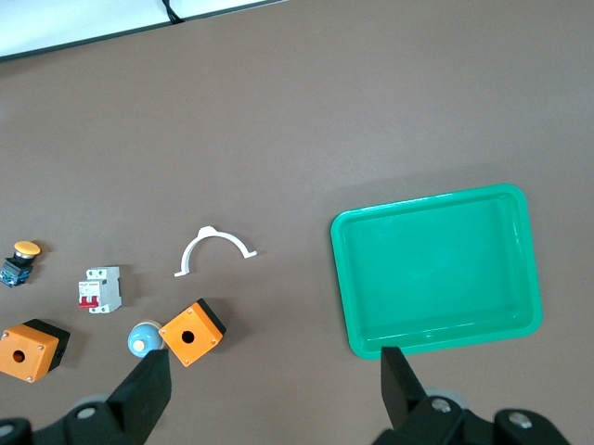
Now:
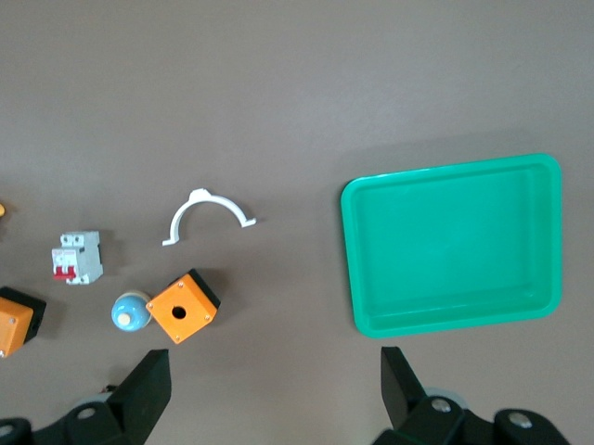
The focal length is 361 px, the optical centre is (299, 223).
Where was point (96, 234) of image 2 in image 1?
[116, 268]
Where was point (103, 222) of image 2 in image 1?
[123, 258]
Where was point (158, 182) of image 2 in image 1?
[171, 221]
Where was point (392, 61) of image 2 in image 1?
[368, 112]
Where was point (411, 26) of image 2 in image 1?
[383, 83]
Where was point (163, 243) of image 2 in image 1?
[175, 275]
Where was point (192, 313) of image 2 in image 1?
[200, 337]
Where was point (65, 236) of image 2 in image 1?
[90, 271]
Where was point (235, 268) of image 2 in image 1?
[239, 296]
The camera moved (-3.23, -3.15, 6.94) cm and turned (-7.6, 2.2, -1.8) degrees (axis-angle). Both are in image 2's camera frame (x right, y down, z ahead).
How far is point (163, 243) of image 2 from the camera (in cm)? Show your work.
In image 1: (175, 275)
Lens distortion: small
With the camera's turn undone = (175, 275) rotated by (7.6, -2.2, 1.8) degrees = (160, 223)
Shift in y = 223 - 243 = -20 px
Pixels from centre = 223 - 223 = 0 px
Depth = (focal length × move down - pixels from centre × move ahead) / shift = (361 × (-3.15) - 0 × 6.94) / (-20) = (-1137.15 - 0) / (-20) = -1137.15 / (-20) = 56.9 cm
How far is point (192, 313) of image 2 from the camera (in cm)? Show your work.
In image 1: (200, 337)
Lens distortion: small
With the camera's turn undone = (200, 337) rotated by (7.6, -2.2, 1.8) degrees = (186, 284)
Shift in y = 284 - 313 = -29 px
Pixels from centre = 284 - 223 = 61 px
Depth = (focal length × move down - pixels from centre × move ahead) / shift = (361 × (-3.15) - 61 × 6.94) / (-29) = (-1137.15 - 423.34) / (-29) = -1560.49 / (-29) = 53.8 cm
